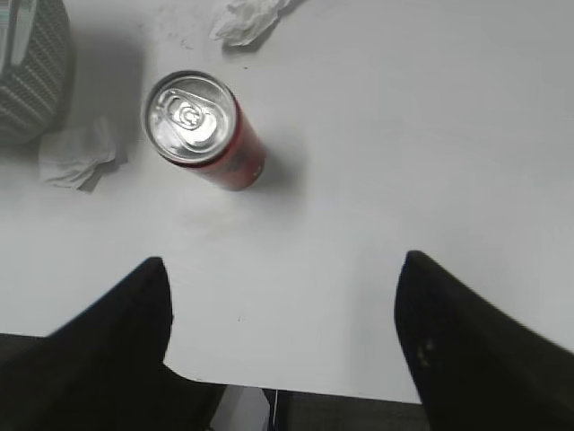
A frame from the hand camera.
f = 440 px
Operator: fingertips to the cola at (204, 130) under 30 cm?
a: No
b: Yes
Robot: b
